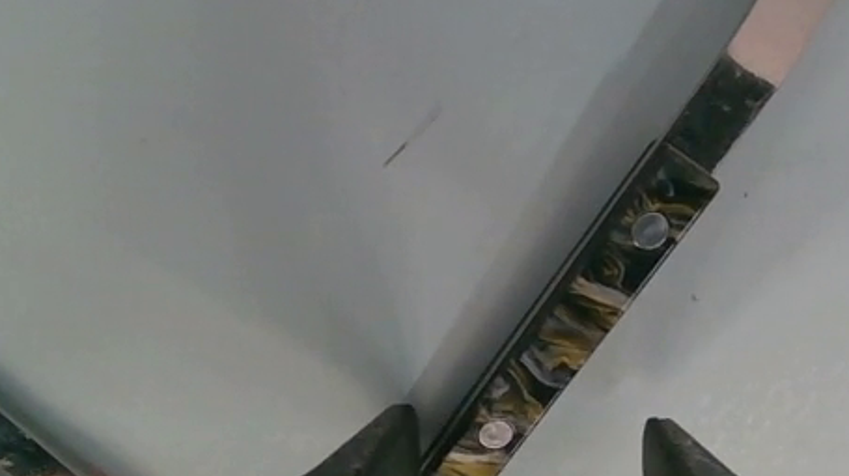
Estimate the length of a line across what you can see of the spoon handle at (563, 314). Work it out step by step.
Physical span ≈ 1.3 cm
Edges: (540, 296), (599, 342)
Span in the image = √((599 - 540)² + (342 - 296)²) = 75 px
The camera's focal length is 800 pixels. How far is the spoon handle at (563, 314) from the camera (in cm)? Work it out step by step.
Distance = focal length × physical span / span in the image = 800 × 1.3 / 75 = 13.9 cm
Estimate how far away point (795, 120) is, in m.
0.134
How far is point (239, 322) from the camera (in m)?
0.133
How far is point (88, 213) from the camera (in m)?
0.120
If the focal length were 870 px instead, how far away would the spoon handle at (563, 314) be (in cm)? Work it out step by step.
Distance = focal length × physical span / span in the image = 870 × 1.3 / 75 = 15.1 cm
